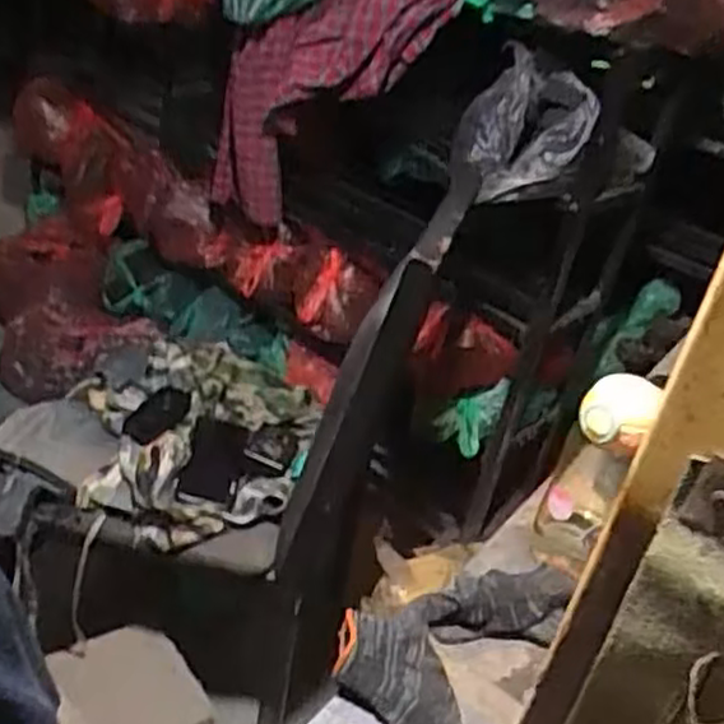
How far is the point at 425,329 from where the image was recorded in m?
1.439

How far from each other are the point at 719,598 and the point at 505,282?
4.082ft

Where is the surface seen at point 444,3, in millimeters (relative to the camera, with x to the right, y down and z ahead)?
(121, -527, 1287)

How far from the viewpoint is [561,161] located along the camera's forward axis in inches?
50.62

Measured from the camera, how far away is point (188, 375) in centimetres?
125.5

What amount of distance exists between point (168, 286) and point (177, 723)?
0.985 m

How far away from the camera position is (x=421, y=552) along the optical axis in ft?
3.845

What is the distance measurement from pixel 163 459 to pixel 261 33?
68.7 centimetres

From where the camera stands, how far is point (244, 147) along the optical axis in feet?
5.083

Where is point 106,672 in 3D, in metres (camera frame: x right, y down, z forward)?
(-0.350, 0.425, 1.180)

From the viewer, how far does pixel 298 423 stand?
1.289 meters

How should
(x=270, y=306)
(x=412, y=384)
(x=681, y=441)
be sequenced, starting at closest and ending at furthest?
(x=681, y=441) → (x=412, y=384) → (x=270, y=306)

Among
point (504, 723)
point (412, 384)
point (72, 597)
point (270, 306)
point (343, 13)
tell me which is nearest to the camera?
point (504, 723)

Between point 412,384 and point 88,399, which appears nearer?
point 88,399

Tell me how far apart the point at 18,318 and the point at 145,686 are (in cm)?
96.6

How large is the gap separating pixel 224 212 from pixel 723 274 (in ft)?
4.500

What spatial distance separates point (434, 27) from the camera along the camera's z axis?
1316 millimetres

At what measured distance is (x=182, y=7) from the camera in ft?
5.161

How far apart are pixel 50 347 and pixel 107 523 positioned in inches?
32.14

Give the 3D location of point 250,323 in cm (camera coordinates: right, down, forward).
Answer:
(-22.9, -8.0, 178.4)

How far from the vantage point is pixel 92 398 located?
119.8cm

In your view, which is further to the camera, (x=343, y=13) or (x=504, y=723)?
(x=343, y=13)

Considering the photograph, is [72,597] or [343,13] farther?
[343,13]
